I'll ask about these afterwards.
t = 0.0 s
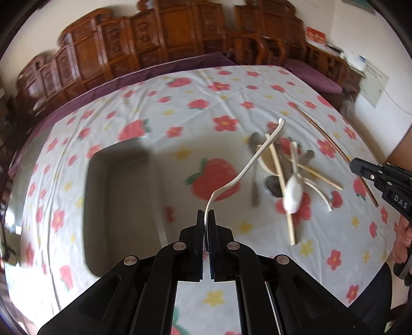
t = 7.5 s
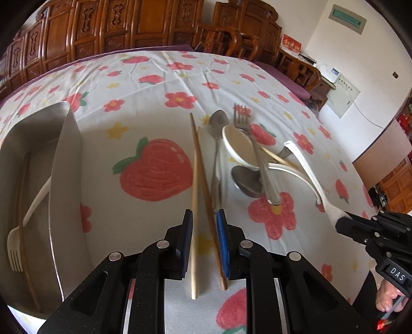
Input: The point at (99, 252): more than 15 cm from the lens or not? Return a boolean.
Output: false
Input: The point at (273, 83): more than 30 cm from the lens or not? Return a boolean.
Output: true
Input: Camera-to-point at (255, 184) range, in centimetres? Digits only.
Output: 16.0
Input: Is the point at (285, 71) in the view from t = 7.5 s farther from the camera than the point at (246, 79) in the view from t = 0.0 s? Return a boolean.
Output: true
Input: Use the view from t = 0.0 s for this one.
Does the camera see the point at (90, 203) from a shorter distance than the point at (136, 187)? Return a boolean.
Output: true
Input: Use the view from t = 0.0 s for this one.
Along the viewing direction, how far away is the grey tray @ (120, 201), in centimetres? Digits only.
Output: 23.8
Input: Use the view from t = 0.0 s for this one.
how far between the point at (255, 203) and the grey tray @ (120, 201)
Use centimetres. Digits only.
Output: 21.9
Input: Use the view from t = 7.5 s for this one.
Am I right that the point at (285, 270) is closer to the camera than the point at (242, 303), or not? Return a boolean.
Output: true
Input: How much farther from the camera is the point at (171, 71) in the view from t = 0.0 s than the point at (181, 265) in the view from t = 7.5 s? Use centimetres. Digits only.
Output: 69.9
